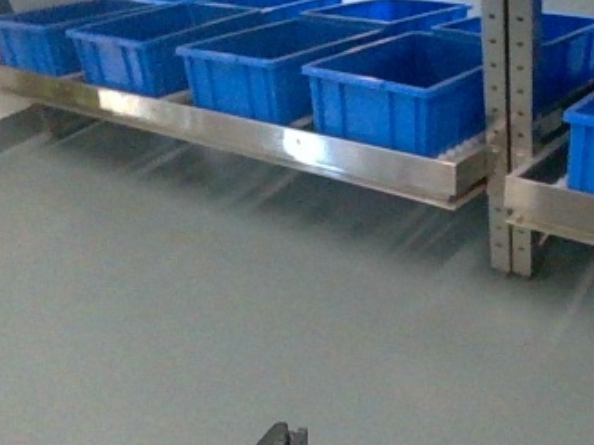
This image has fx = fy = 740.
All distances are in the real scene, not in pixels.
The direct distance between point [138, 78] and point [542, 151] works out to 122.8 centimeters.
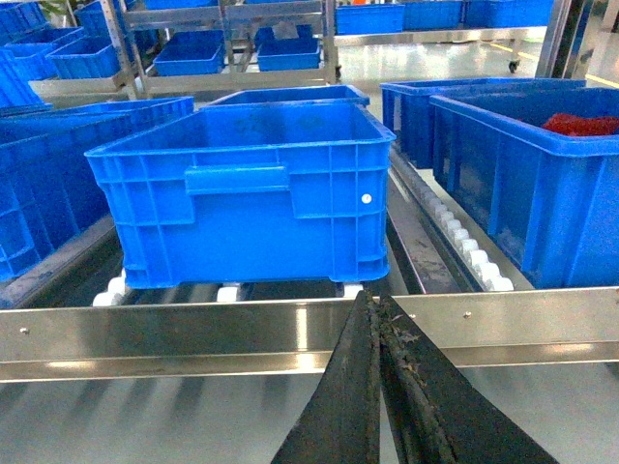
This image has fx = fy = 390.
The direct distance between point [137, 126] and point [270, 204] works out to 55.7 centimeters.
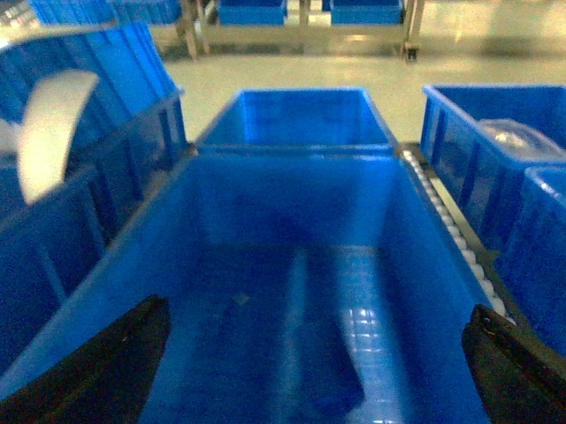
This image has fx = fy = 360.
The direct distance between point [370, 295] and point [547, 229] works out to 23.0 centimeters.
